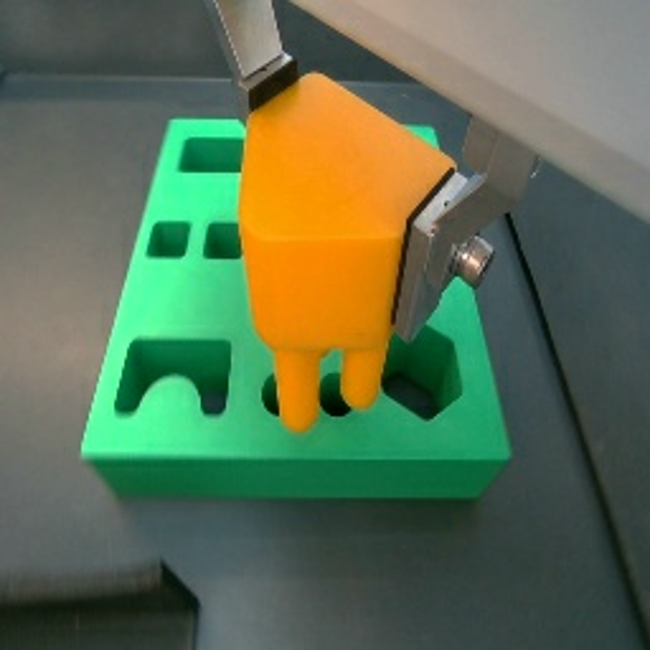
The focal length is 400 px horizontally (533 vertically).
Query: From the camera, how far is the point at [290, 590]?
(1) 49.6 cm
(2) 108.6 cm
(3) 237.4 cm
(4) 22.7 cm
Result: 4
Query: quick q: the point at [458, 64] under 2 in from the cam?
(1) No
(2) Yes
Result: 1
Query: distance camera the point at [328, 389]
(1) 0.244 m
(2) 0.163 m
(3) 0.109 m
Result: 1
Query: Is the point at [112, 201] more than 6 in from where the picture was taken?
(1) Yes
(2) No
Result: 1
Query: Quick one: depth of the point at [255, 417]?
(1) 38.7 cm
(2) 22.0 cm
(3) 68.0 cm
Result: 2
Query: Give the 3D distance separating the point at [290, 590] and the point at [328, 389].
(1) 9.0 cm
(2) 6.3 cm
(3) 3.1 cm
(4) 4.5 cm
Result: 1
